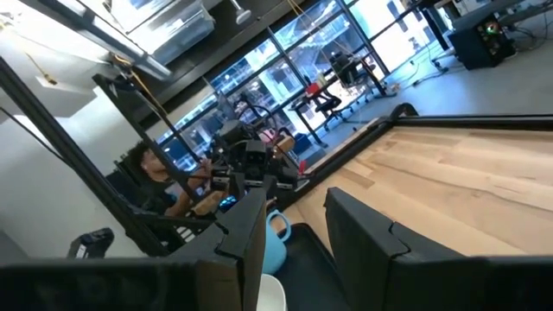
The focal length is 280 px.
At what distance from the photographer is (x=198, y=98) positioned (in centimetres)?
407.0

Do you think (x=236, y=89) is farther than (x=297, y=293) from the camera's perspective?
Yes

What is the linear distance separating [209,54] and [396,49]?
2.76m

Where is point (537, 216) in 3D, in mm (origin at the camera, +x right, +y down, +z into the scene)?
(271, 64, 289)

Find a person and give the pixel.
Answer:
(173, 187)

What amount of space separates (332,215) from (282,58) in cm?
425.6

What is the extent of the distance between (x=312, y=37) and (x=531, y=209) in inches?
165.80

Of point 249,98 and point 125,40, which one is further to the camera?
point 249,98

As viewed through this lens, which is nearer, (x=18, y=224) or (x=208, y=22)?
(x=18, y=224)

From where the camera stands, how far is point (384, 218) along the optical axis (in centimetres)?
8.0

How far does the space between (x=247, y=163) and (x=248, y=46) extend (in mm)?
3840

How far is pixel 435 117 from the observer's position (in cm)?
62.0

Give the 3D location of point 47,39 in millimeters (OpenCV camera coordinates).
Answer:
(-1958, -996, 2398)

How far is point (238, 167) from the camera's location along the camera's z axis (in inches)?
23.50

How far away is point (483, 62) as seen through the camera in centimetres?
288.0

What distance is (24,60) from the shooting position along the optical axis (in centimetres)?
239.3

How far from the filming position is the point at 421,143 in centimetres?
58.9

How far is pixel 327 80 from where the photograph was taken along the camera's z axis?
4162 mm
